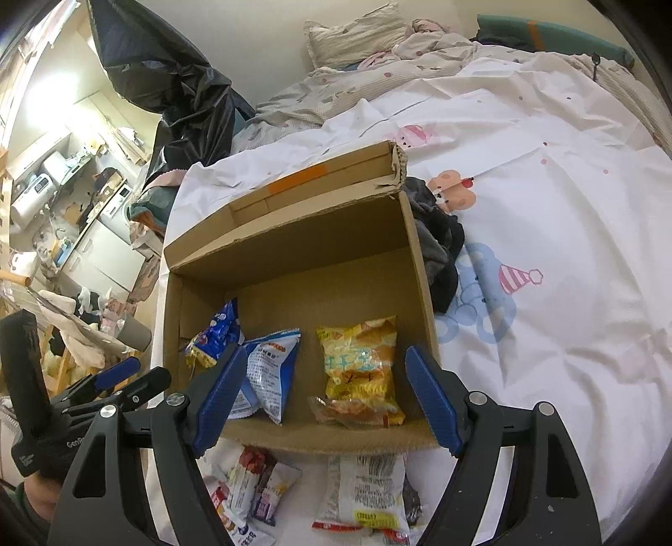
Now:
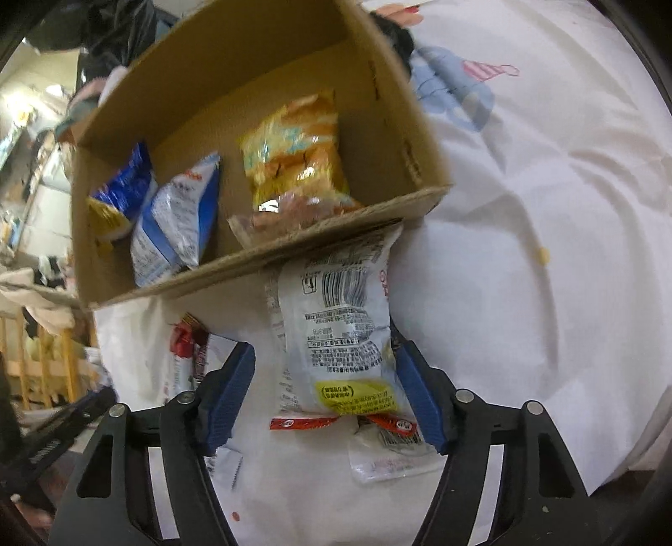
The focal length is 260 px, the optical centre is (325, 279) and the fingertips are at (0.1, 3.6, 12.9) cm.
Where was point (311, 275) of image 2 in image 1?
[363, 456]
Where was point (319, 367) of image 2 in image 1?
[358, 502]
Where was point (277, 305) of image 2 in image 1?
[337, 463]
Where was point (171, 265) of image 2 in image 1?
[252, 407]
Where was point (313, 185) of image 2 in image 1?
[372, 398]
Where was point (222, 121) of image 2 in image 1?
[304, 298]
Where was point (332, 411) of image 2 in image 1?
[359, 524]
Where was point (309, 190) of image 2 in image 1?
[369, 401]
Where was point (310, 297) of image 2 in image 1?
[360, 468]
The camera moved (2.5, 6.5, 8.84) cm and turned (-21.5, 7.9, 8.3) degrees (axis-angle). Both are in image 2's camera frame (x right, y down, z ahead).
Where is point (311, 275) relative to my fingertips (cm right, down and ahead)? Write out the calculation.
Match in image 1: (363, 456)
Lens distortion: too large to triangulate
Estimated depth: about 11.9 cm
Right of the camera = (x - centre x) * depth / focal length = (311 - 325) * 11.9 / 260 = -0.6 cm
Down from the camera = (y - centre y) * depth / focal length = (275 - 279) * 11.9 / 260 = -0.2 cm
From the fingertips = (right, down, depth) - fingertips = (-0.6, -0.2, 11.9) - (0.1, 3.6, 12.9) = (-0.7, -3.8, -1.0) cm
Between the fingers? no
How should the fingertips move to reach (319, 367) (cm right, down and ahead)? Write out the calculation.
Match in image 1: (358, 502)
Lens distortion: too large to triangulate
Estimated depth: about 11.3 cm
Right of the camera: about -0.3 cm
Down from the camera: about 4.0 cm
From the fingertips = (right, down, depth) - fingertips = (-0.3, 4.0, 11.3) - (0.1, 3.6, 12.9) = (-0.4, 0.4, -1.6) cm
Between the fingers? yes
